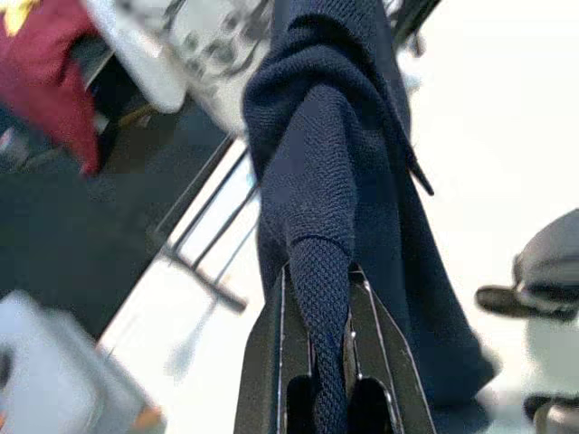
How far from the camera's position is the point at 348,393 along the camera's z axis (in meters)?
0.067

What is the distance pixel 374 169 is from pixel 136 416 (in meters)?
1.012

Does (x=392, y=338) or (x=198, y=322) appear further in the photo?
(x=198, y=322)

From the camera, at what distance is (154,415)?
98.8 cm

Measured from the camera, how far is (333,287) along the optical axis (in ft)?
0.251

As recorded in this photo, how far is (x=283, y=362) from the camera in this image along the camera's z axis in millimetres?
66

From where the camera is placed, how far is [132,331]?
1166 millimetres

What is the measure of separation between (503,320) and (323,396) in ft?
2.878

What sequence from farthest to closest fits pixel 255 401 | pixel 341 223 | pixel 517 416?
pixel 517 416
pixel 341 223
pixel 255 401

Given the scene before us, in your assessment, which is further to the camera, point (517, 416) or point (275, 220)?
point (517, 416)

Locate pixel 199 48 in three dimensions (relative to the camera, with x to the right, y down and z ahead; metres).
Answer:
(-0.201, -0.367, 0.797)

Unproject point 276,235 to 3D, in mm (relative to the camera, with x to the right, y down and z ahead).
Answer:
(-4, 5, 100)

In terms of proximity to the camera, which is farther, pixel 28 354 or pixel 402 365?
pixel 28 354

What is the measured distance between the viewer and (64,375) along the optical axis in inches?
31.96

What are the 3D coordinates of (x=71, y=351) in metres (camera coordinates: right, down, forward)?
(-0.535, 0.327, 0.892)

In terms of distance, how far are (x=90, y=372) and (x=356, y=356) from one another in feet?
3.233

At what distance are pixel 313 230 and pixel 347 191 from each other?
1.6 cm

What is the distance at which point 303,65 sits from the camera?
11.2cm

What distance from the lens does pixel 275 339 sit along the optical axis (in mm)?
70

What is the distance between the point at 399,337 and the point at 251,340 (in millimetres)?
29

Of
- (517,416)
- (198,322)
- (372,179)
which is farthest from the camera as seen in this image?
(198,322)

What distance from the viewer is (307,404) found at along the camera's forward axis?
67mm

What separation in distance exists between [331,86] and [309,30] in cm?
2.0
